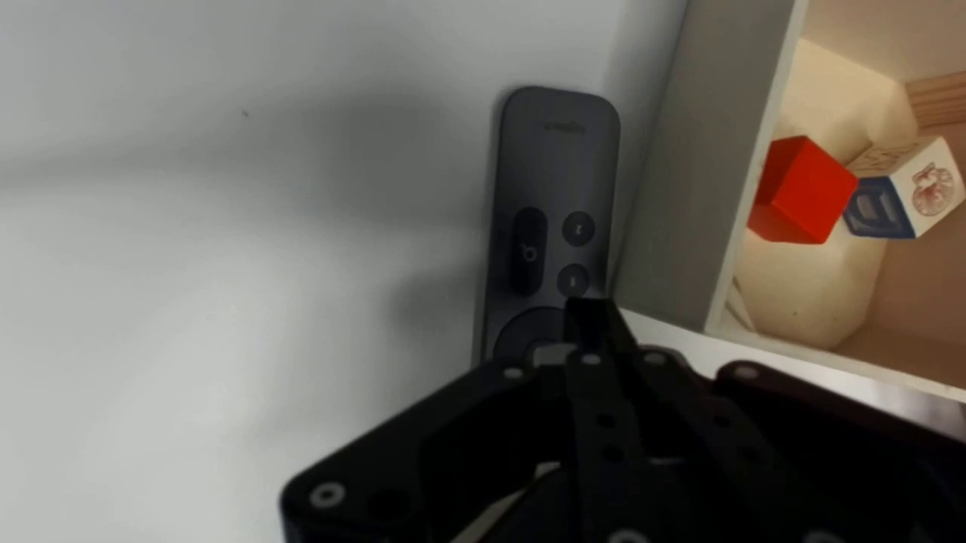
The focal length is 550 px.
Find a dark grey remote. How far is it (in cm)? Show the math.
Pixel: (555, 174)
Endpoints: (489, 222), (609, 235)
Size in the image = sqrt((609 - 489)^2 + (235 - 222)^2) = 121 px
Physical size: about 4.7 cm
Depth = focal length * physical size / size in the image = 550 * 4.7 / 121 = 21.4 cm
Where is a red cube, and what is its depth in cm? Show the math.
Pixel: (804, 193)
Endpoints: (789, 243), (819, 147)
Size in the image = sqrt((819 - 789)^2 + (243 - 147)^2) = 101 px
Physical size: about 3.7 cm
Depth = focal length * physical size / size in the image = 550 * 3.7 / 101 = 20.1 cm
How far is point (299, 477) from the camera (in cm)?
9.0
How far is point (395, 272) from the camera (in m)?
0.200
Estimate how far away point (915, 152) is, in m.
0.214
